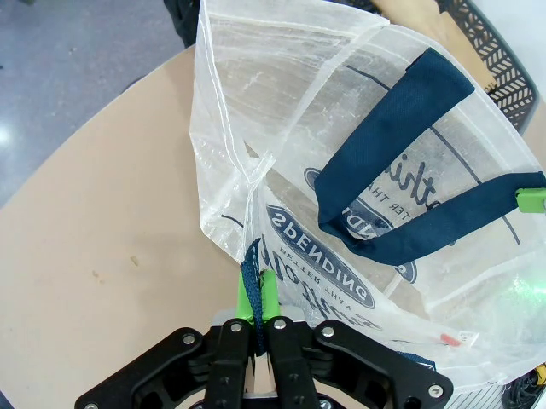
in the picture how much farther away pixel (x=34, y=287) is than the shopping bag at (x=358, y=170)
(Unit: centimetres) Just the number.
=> 9.8
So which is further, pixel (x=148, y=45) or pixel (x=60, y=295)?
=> pixel (x=148, y=45)
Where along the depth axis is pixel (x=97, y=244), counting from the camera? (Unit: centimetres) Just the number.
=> 33.9
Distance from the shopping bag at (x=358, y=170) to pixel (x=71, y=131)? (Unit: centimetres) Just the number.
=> 143.0
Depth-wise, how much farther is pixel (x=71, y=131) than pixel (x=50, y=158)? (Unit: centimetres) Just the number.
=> 85.4
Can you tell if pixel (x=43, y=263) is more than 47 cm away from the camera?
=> nope
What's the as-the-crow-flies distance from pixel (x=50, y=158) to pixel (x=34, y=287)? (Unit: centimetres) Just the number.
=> 17.7
